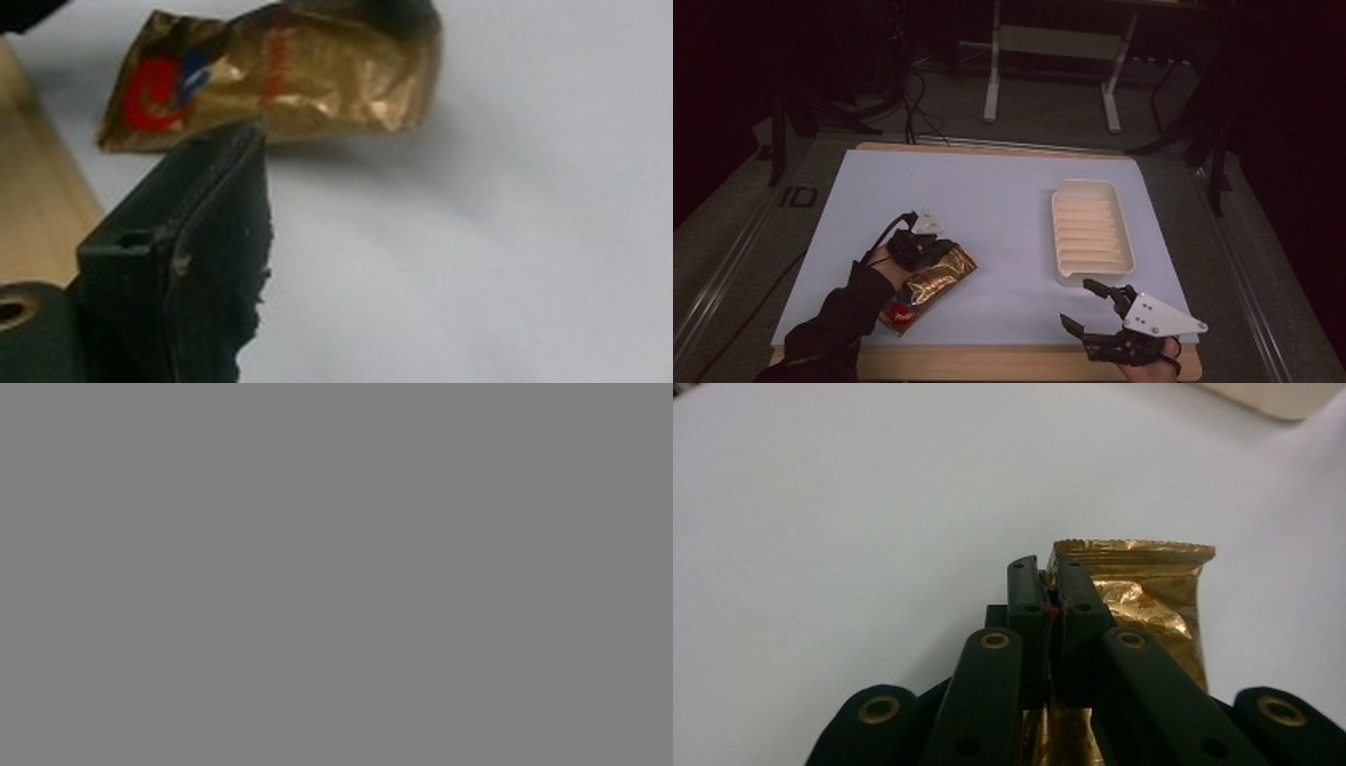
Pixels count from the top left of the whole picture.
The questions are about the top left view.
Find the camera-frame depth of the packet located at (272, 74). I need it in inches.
approximately 14.0 in
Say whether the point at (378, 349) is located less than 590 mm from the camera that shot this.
yes
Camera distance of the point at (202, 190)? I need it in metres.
approximately 0.079 m
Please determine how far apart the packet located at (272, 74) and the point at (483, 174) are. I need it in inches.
approximately 5.0 in
